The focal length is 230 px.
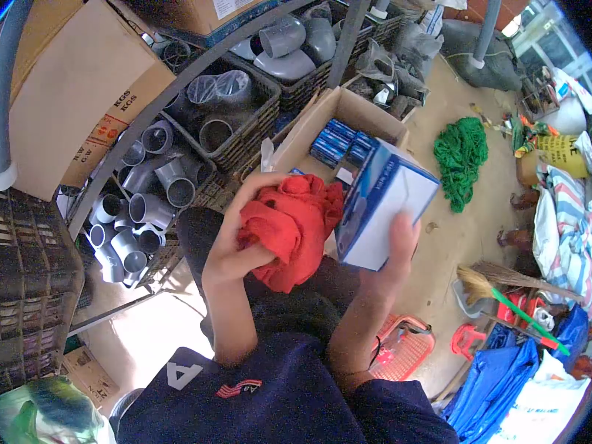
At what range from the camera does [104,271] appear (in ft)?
2.010

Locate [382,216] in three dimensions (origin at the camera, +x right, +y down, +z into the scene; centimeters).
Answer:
(6.5, -0.4, 16.2)

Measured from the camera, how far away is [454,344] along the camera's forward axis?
3.342 feet

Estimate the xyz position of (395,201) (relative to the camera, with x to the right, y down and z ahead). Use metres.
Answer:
(0.073, -0.015, 0.155)

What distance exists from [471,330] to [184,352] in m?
1.558

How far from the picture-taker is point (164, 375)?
0.733 feet

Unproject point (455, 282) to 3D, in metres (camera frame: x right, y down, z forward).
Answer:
(0.946, 0.350, 1.069)

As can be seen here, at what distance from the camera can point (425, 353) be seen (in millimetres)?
850

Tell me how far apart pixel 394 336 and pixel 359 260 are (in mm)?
1101

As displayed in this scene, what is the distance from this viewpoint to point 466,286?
1057 millimetres

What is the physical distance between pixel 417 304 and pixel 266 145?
1109 millimetres

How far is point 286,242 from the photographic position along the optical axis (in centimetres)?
18.1

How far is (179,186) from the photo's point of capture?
667 millimetres

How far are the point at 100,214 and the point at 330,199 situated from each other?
0.930 m

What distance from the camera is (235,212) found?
202 mm

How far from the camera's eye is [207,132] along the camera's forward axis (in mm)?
704

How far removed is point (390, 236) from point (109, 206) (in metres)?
0.833
